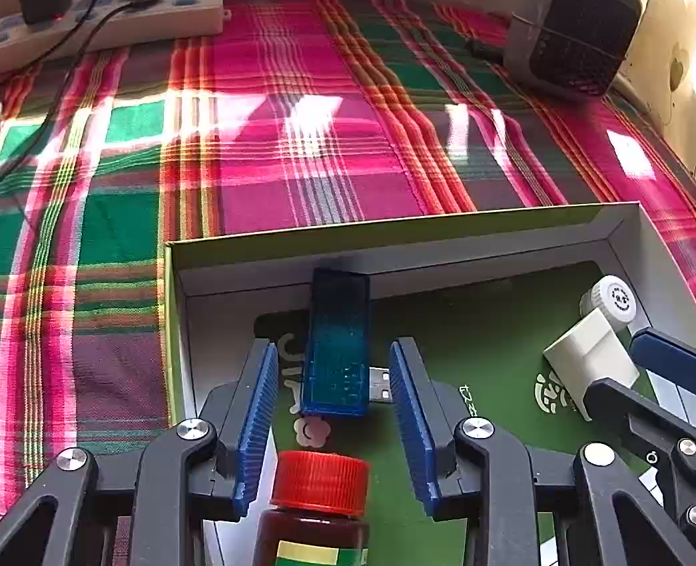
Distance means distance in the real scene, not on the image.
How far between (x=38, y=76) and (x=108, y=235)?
0.602ft

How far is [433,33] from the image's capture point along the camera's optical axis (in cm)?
33.4

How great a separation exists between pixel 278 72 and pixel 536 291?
0.209m

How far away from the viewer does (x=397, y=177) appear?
21.1 cm

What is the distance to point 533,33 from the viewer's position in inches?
10.33

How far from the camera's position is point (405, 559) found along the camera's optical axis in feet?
0.384

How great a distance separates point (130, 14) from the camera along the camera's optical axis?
0.742ft

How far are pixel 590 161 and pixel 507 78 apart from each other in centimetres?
10.9

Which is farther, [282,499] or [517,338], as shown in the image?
[517,338]

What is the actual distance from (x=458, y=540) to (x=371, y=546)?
3.2 cm

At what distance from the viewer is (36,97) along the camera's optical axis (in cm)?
19.8

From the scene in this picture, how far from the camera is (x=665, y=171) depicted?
0.304 meters

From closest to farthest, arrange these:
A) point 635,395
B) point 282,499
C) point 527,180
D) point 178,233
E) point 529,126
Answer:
point 282,499
point 635,395
point 178,233
point 527,180
point 529,126

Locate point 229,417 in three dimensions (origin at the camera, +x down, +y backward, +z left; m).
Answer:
(0.030, -0.084, 0.025)

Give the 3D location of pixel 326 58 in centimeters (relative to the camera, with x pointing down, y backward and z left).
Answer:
(-16.3, -26.8, 1.5)

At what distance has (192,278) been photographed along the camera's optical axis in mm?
141

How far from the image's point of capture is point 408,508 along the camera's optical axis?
0.418 ft

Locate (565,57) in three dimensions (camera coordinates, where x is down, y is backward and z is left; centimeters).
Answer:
(-18.5, -27.3, -18.7)

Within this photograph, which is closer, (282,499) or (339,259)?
(282,499)

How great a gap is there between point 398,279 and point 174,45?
0.243m

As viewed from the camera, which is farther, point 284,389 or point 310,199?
point 310,199

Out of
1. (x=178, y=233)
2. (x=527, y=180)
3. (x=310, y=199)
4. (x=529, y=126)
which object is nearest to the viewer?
(x=178, y=233)

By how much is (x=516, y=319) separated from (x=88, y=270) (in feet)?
0.619
